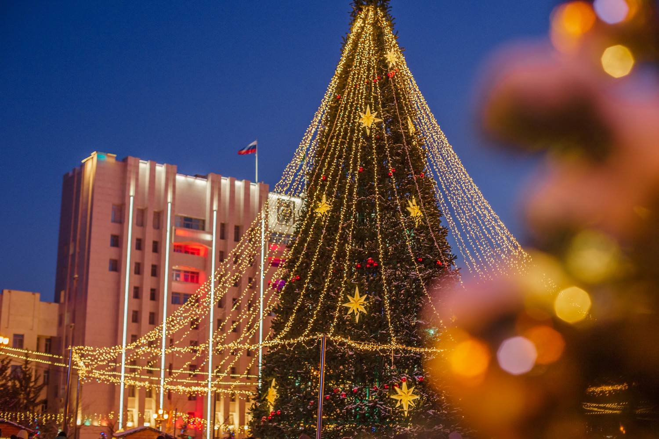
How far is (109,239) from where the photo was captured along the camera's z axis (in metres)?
57.7

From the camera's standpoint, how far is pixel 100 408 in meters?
53.7

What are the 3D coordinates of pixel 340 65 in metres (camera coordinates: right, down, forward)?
(0.28, -3.97, 18.70)

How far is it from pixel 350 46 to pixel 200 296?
42.3 m

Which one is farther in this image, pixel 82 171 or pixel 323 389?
pixel 82 171

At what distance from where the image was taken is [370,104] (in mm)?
18219

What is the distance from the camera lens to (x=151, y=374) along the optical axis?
182 feet

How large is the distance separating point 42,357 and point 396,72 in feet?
156

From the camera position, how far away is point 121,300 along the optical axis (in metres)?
56.2

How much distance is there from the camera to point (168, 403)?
56.9 meters

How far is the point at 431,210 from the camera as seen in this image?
17547 mm

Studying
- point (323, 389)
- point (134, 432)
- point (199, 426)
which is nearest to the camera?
point (323, 389)

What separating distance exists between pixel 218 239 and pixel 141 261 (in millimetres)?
7064

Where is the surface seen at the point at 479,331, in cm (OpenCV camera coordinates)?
(49, 37, 237)

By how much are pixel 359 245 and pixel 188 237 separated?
45.8m

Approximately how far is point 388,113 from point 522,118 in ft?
53.4

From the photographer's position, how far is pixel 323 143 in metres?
18.6

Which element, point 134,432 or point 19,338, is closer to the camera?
point 134,432

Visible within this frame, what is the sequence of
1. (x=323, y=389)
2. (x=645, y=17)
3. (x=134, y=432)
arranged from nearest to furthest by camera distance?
1. (x=645, y=17)
2. (x=323, y=389)
3. (x=134, y=432)

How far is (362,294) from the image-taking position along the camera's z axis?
17.2 meters

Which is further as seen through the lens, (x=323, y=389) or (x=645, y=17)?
(x=323, y=389)

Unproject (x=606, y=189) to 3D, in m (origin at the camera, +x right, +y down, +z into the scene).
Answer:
(0.72, -0.08, 1.88)

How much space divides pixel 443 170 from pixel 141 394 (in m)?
44.2
